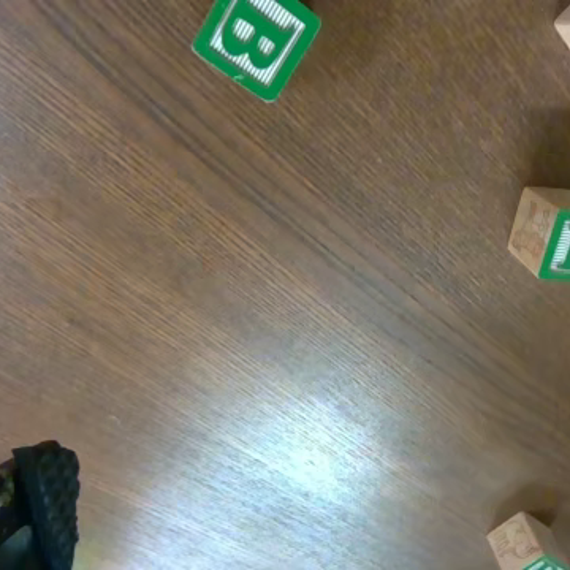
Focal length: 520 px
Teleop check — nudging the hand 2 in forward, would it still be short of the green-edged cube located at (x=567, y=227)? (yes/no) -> yes
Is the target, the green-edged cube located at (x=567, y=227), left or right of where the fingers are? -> right
